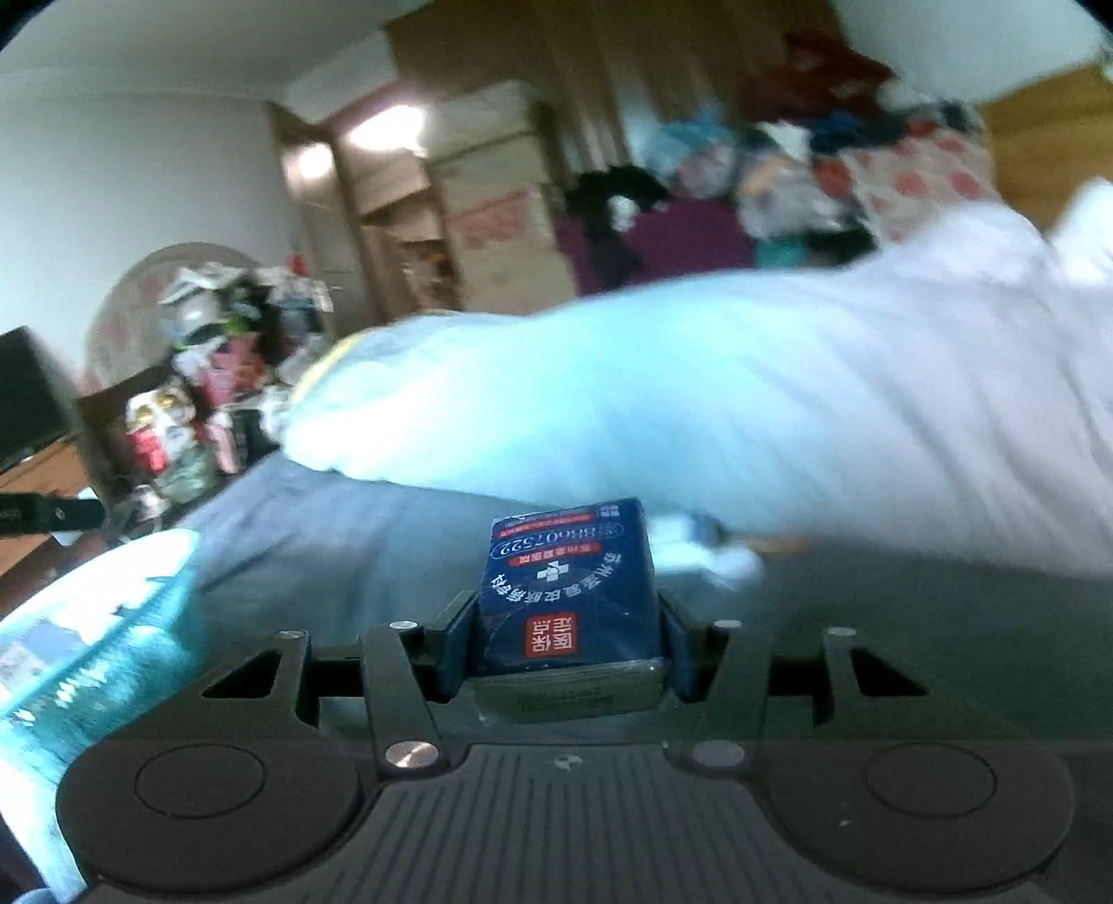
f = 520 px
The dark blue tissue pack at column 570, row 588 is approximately 4.5 cm in width.
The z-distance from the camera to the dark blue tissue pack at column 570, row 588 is 12.8 cm.
